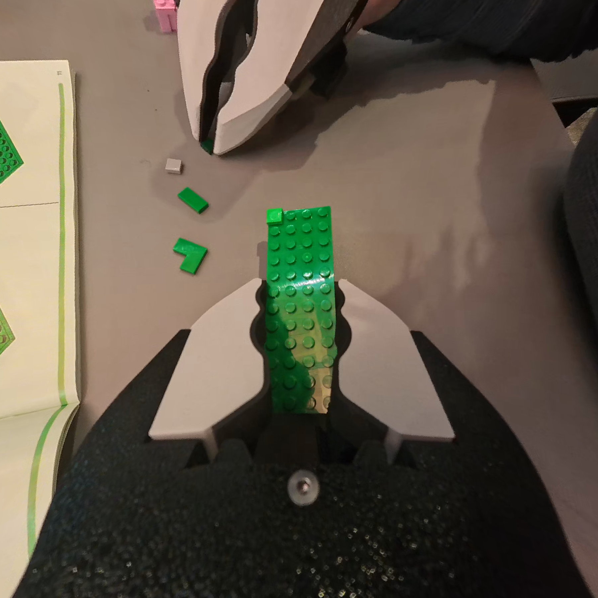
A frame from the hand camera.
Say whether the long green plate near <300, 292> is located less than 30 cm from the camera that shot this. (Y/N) Y
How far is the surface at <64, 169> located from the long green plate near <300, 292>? 14.6 cm
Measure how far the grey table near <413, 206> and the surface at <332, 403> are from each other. 15.3 cm
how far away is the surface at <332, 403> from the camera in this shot 8.3 cm
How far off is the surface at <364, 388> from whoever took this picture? 7.3 cm
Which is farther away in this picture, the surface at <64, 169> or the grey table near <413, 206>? The grey table near <413, 206>
